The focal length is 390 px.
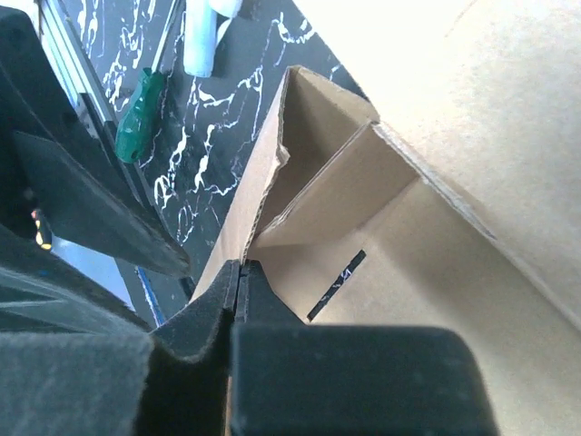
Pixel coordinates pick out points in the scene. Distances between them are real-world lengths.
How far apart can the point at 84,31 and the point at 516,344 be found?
1.619ft

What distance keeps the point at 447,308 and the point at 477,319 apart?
1.2cm

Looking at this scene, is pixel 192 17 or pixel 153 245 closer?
pixel 153 245

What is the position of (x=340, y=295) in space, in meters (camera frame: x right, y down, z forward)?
(0.024, 0.038, 0.196)

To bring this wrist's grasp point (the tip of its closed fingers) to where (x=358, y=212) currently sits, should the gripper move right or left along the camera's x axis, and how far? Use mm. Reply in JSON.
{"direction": "right", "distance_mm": 47}

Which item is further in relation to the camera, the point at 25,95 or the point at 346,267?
the point at 346,267

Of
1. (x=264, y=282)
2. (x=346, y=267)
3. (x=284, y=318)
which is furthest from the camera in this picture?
(x=346, y=267)

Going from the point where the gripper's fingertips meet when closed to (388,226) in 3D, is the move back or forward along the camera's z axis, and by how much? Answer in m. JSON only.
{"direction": "forward", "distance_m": 0.026}

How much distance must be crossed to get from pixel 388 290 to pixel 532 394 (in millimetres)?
62

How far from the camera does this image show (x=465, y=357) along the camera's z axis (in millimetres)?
34

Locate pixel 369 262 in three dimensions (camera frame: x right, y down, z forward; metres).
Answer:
(0.036, 0.020, 0.183)

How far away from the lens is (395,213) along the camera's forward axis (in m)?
0.171

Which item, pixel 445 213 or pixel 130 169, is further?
pixel 130 169

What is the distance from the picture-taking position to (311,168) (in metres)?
0.152

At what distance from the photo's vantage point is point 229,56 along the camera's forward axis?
23.7cm

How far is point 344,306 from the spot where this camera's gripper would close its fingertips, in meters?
0.070

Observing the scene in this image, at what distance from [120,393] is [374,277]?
6.35 inches

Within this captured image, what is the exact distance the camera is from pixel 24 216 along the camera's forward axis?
16.6 centimetres

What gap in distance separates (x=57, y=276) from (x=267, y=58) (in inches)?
5.95

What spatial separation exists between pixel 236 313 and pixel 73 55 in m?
0.519

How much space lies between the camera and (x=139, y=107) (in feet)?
1.003

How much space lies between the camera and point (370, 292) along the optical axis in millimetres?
184

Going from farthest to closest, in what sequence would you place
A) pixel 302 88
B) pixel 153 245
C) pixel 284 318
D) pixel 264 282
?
pixel 153 245 → pixel 302 88 → pixel 264 282 → pixel 284 318

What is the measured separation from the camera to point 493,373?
148mm

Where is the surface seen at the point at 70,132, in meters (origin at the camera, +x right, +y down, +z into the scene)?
(-0.087, -0.034, 0.149)

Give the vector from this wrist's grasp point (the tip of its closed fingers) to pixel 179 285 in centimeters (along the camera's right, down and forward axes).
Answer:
(-8.2, 4.2, 20.2)

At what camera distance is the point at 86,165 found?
151 millimetres
